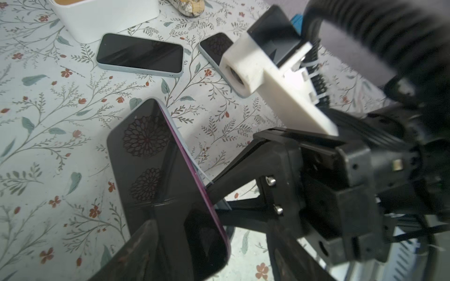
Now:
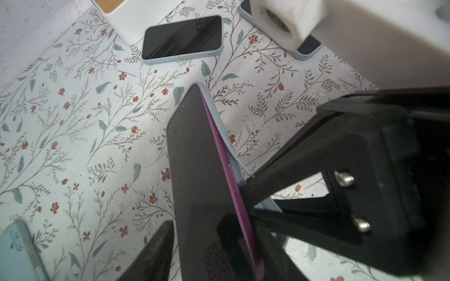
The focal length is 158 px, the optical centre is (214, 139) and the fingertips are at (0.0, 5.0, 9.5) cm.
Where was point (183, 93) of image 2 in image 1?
[138, 104]
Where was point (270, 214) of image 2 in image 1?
[223, 212]
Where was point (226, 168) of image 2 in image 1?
[194, 174]
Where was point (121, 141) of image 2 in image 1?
[55, 146]
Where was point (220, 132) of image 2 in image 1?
[182, 144]
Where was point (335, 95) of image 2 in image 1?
[262, 127]
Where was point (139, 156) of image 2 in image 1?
[81, 164]
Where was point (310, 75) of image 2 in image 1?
[247, 110]
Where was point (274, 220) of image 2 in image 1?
[226, 215]
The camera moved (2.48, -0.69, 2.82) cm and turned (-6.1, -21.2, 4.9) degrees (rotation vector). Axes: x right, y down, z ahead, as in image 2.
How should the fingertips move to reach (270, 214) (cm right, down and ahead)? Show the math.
Match in image 1: (223, 212)
Lens distortion: small, but non-square pixels can throw off triangulation
Depth: about 9.2 cm
Right of the camera: about 3.3 cm
Down from the camera: about 4.2 cm
Offset = (right, down, depth) - fingertips = (3.3, 4.2, 9.2) - (0.0, 5.0, 9.5) = (3.3, -0.8, -0.3) cm
Would closing now pinch that exact spot? maybe
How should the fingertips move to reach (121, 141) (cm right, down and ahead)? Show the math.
Match in image 1: (55, 146)
Lens distortion: small
With the camera's turn undone = (55, 146) rotated by (6.1, 21.2, -4.9) degrees = (144, 138)
Disparity in x = 144 - 121 = 23 px
Pixels from centre = 144 - 214 = -70 px
Depth = (focal length * move right - pixels from centre * move ahead) / disparity = (158 * 2.48 - (-70) * 2.82) / 23 = (391.84 - (-197.4)) / 23 = 589.24 / 23 = 25.6 cm
Right of the camera = (x - centre x) * depth / focal length = (121 - 214) * 25.6 / 158 = -15.1 cm
Down from the camera = (y - centre y) * depth / focal length = (141 - 139) * 25.6 / 158 = 0.3 cm
Offset = (right, down, depth) - fingertips = (-15.1, 0.3, 25.6) - (0.0, 5.0, 9.5) = (-15.1, -4.7, 16.1) cm
Would closing now pinch that exact spot? no
